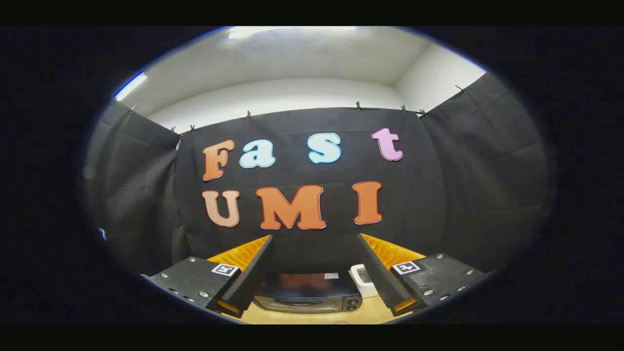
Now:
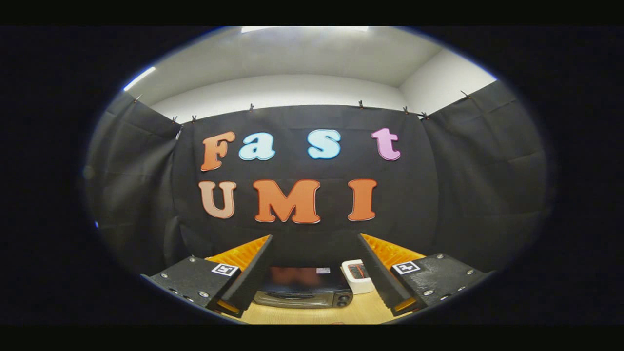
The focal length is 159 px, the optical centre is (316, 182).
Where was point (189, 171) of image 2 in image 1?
[192, 181]
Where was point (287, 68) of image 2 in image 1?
[283, 73]
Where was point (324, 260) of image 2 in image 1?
[333, 265]
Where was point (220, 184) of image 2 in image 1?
[223, 193]
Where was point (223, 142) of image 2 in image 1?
[223, 151]
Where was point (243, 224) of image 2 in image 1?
[249, 232]
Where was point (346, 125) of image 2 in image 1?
[345, 127]
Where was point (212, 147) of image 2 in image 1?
[213, 157]
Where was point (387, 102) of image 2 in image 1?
[384, 102]
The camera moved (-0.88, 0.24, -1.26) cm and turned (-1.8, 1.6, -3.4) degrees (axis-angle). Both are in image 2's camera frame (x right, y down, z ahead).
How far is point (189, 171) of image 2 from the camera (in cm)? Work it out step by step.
Same point in image 1: (192, 181)
Lens distortion: too large to triangulate
Depth: about 95.1 cm
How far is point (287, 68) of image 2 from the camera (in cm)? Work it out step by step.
Same point in image 1: (283, 73)
Lens distortion: too large to triangulate
Depth: about 168.0 cm
